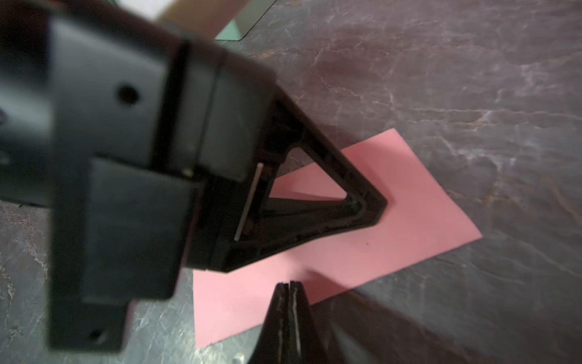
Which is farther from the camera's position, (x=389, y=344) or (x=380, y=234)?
(x=380, y=234)

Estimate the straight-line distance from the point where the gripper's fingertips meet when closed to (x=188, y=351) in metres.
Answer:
0.062

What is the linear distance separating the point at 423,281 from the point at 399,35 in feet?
0.614

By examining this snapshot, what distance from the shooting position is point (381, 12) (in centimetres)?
20.2

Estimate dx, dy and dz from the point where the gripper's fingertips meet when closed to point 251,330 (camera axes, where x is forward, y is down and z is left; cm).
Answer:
(0.7, 2.1, 1.9)

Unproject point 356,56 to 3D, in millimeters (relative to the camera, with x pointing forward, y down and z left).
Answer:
(182, -101, -61)

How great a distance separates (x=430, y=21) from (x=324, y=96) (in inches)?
4.52

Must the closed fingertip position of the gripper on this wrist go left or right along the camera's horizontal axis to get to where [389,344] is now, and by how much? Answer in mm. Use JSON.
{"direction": "right", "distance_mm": 43}

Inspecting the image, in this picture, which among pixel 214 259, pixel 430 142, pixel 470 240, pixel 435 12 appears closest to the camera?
pixel 214 259

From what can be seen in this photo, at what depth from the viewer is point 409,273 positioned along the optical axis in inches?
3.79

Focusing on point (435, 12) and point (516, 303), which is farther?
point (435, 12)

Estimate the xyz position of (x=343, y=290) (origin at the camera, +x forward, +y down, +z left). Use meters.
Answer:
(0.100, 0.051, -0.027)

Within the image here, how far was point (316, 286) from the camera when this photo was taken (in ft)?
0.340

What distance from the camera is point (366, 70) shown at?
0.555ft

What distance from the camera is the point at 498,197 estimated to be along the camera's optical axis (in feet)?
0.332

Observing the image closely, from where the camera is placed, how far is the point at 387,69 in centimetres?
16.3

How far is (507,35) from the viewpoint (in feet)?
0.482

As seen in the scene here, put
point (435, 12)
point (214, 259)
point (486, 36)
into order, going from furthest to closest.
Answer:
point (435, 12), point (486, 36), point (214, 259)

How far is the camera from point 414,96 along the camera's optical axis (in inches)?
5.67

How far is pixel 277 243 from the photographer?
0.277 ft

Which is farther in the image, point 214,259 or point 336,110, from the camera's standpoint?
point 336,110

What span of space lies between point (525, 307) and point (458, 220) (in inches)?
1.41

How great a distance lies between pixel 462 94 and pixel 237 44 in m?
0.237

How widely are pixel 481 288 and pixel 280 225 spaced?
0.090 meters

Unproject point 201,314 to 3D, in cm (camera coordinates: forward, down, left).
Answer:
(11.2, 7.0, 4.7)

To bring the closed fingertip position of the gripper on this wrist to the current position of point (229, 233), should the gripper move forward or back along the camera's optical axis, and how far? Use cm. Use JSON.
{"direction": "back", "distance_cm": 2.6}

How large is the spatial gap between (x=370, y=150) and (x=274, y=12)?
0.241 metres
